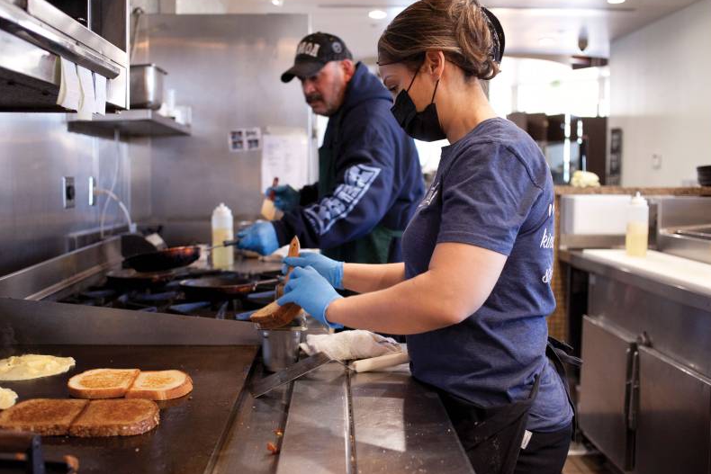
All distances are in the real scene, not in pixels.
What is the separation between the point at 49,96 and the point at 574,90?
12.5 m

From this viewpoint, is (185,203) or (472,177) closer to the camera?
(472,177)

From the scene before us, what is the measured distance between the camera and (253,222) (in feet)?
14.1

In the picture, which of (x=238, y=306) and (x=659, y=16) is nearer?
(x=238, y=306)

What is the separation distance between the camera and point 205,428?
1224 millimetres

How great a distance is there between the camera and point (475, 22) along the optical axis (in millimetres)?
1359

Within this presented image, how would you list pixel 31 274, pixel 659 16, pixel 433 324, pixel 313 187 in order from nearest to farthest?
pixel 433 324, pixel 31 274, pixel 313 187, pixel 659 16

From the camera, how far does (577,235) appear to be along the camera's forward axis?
376cm

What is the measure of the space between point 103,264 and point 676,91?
5884 mm

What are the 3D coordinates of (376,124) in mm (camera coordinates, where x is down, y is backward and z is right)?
(-416, -2605, 78)

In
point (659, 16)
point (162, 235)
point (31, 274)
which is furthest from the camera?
point (659, 16)

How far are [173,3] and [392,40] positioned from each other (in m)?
3.95

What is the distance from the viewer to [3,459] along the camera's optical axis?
0.98 metres

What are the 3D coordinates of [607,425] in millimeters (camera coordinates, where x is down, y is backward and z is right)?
(847, -3157, 1127)

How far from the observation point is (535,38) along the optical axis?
27.4ft

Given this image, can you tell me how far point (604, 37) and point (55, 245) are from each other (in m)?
7.07

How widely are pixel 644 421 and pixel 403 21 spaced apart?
214 cm

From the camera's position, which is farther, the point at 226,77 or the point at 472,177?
the point at 226,77

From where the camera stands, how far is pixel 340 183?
2.56 m

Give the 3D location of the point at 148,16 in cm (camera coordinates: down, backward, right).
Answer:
(-138, -442, -130)

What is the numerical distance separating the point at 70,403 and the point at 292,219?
1.39m

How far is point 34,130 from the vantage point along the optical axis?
2.62 m

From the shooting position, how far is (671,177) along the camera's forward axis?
22.8 feet
